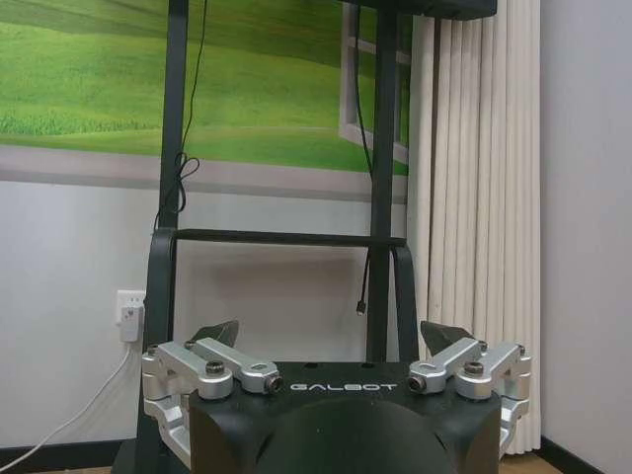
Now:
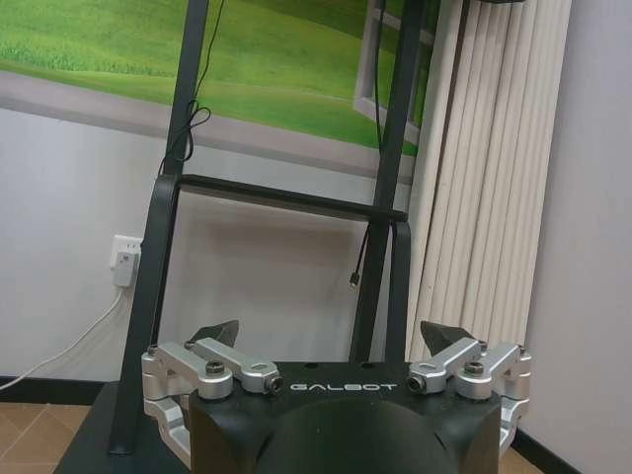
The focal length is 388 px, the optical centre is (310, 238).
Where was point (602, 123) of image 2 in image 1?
[588, 124]
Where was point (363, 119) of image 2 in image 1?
[351, 145]
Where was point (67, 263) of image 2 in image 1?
[73, 324]
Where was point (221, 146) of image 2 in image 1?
[214, 190]
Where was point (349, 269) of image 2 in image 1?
[354, 298]
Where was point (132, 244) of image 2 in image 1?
[136, 297]
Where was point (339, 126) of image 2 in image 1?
[327, 156]
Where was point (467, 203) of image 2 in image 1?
[464, 218]
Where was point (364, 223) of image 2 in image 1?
[364, 249]
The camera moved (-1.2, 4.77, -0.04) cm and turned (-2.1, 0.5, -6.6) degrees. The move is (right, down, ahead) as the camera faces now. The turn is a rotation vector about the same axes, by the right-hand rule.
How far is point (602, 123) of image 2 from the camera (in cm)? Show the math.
Match in image 1: (588, 124)
Lens distortion: small
Without the rotation = (588, 124) rotated by (2.1, -0.5, 6.6) degrees = (598, 142)
Parallax in y = 142 - 123 = 19 px
Pixels from centre = 142 - 238 = -96 px
Depth = (focal length · move down - pixels from centre · move ahead) / parallax = (388 · 4.77 - (-96) · (-0.04)) / 19 = (1850.76 - 3.84) / 19 = 1846.92 / 19 = 97.2 cm
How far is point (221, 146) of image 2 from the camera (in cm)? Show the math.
Match in image 1: (214, 190)
Lens distortion: small
Without the rotation = (214, 190) rotated by (2.1, -0.5, 6.6) degrees = (217, 164)
Parallax in y = 164 - 146 = 18 px
Pixels from centre = 164 - 238 = -74 px
Depth = (focal length · move down - pixels from centre · move ahead) / parallax = (388 · 4.77 - (-74) · (-0.04)) / 18 = (1850.76 - 2.96) / 18 = 1847.8 / 18 = 102.7 cm
